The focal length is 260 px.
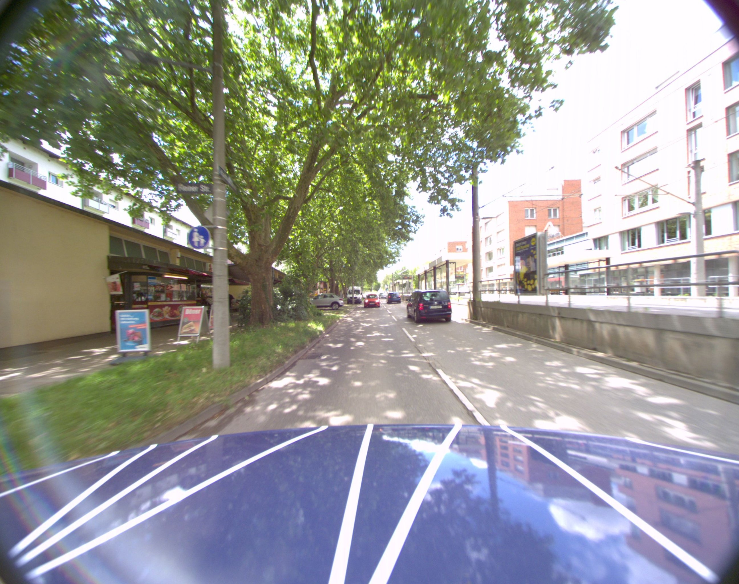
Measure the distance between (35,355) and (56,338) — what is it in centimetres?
66

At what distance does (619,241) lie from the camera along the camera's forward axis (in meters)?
22.2

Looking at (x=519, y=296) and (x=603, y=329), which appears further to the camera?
(x=519, y=296)

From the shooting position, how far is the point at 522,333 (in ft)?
26.8

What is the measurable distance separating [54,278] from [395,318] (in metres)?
14.5

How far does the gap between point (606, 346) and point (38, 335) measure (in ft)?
46.0

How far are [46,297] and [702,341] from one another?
14.4 meters

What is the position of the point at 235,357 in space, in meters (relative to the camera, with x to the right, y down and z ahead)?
(-2.98, 1.38, 5.72)

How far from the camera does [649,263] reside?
19652 mm

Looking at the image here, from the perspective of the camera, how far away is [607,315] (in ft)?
20.6

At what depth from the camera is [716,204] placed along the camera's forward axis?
15.8 metres

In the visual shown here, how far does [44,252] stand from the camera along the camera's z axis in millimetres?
7311

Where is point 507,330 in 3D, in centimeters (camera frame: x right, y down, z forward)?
(483, 126, 918)

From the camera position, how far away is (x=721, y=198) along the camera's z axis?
15557 millimetres

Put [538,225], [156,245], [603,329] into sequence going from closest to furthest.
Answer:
[603,329] < [156,245] < [538,225]

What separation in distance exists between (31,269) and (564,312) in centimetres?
1467

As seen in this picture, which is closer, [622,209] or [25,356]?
[25,356]

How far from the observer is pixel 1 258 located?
20.9ft

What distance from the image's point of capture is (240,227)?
21.6ft

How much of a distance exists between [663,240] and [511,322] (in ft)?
69.2

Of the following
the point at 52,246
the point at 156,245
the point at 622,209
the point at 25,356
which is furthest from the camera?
the point at 622,209

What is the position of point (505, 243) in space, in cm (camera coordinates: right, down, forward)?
(2133, -813, 4114)
